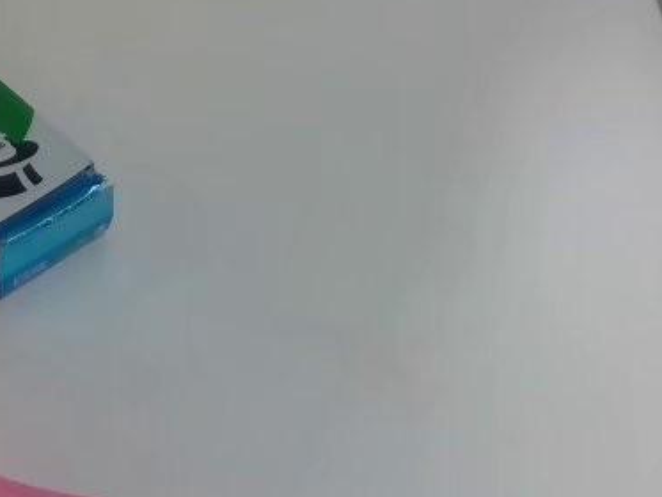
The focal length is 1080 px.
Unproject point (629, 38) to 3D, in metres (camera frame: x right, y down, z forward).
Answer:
(0.155, -0.109, 0.573)

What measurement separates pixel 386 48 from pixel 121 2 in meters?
0.14

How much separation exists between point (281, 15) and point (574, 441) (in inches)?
10.80

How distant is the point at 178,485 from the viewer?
39.4 centimetres

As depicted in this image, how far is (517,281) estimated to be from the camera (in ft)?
1.52

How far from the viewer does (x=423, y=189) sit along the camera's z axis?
0.50 metres

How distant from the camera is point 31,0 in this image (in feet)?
1.84

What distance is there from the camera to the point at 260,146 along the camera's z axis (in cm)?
50.6

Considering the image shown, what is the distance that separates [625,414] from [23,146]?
0.26 metres

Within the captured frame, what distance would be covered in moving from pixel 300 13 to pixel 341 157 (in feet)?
0.34

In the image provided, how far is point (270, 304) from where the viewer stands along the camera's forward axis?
0.45 m

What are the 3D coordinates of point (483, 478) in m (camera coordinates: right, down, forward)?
(0.057, 0.086, 0.403)

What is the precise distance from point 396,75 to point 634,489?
0.783ft

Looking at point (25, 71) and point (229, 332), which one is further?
point (25, 71)

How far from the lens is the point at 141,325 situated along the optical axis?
43.8 centimetres

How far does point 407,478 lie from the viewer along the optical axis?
401 mm

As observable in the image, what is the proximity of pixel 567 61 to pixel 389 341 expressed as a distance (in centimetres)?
20.2

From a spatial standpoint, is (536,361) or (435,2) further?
(435,2)

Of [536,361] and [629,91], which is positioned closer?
[536,361]

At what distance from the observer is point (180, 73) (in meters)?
0.53

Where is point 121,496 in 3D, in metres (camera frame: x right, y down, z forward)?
(-0.076, 0.090, 0.390)
